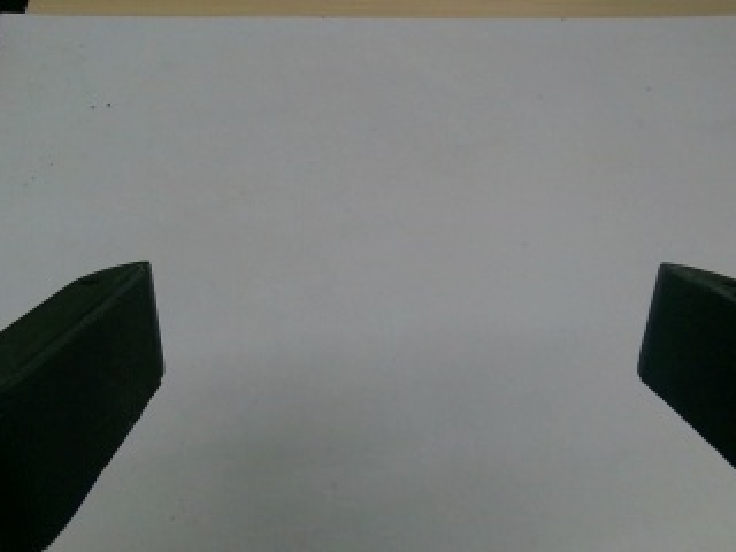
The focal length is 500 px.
Tell me if point (550, 502) is nearer to the camera than 9 inches. Return a boolean.
Answer:
true
Looking at this photo, what's the depth of point (74, 233) in inches? Tell me briefly.
Answer:
That's 8.0 inches.
How far away from the viewer does point (433, 136) sit in inches? Tell me briefly.
Answer:
The depth is 11.0 inches.
Out of point (454, 297) and point (175, 116), which is closer in? Tell me briefly.
Answer:
It's point (454, 297).
Where along the depth axis is point (638, 408), counting from the camera in inches? Tell me briefly.
Answer:
Its depth is about 7.4 inches.
Quick one: depth of point (364, 339) in inches? Tell me briefly.
Answer:
The depth is 7.5 inches.
